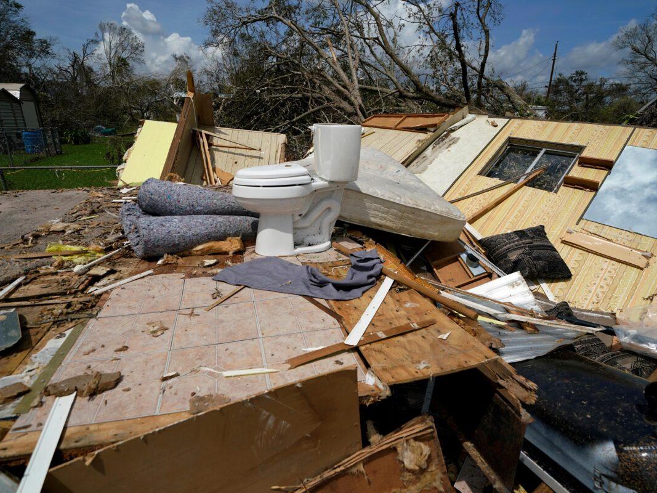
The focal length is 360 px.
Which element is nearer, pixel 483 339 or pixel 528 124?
pixel 483 339

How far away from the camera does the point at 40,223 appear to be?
158 inches

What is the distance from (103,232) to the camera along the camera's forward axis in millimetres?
3472

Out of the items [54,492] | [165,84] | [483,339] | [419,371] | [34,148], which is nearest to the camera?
[54,492]

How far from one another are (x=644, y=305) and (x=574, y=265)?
0.65 meters

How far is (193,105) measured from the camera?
216 inches

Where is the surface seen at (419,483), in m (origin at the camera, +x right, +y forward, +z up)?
(0.42, 1.64, -1.08)

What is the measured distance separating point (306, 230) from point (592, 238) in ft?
10.2

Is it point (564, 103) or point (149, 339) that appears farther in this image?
point (564, 103)

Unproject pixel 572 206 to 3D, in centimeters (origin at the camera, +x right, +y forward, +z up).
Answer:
(285, 414, 46)

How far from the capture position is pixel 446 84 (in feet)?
28.8

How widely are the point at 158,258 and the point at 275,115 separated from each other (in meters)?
6.81

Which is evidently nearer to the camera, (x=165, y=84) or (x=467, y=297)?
(x=467, y=297)

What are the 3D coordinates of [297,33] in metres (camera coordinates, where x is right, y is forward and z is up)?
(-0.68, 8.05, 4.75)

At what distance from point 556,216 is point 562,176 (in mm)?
761

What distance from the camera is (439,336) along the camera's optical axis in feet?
6.52

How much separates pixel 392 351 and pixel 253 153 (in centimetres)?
489

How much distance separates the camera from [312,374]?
163cm

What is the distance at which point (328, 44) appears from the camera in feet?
26.7

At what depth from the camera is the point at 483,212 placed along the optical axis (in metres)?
4.48

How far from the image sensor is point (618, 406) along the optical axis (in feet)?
6.02

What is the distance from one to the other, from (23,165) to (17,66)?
56.1ft

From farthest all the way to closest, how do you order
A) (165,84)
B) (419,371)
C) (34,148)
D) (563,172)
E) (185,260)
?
1. (165,84)
2. (34,148)
3. (563,172)
4. (185,260)
5. (419,371)
